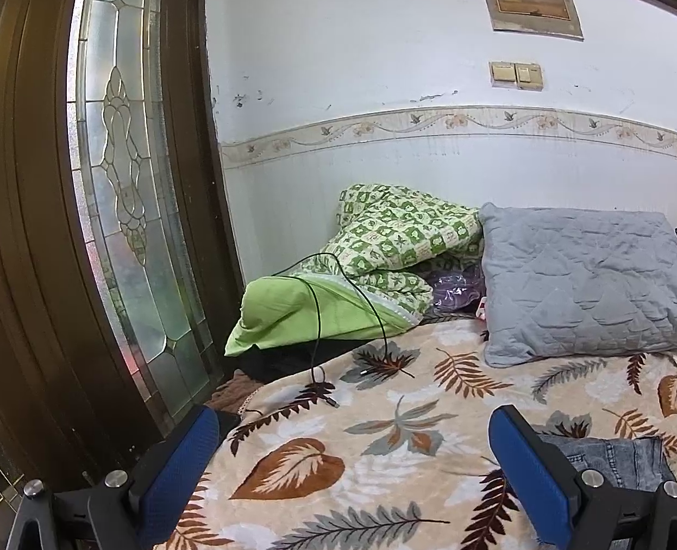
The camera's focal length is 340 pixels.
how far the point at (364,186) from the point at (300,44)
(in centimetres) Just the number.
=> 60.2
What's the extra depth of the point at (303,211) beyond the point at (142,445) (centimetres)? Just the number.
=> 46.8
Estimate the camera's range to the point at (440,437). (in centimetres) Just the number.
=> 44.6
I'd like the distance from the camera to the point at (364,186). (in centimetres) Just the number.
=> 102.5
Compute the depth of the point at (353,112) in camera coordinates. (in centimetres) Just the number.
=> 102.8
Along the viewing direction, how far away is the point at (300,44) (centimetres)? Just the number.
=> 99.3
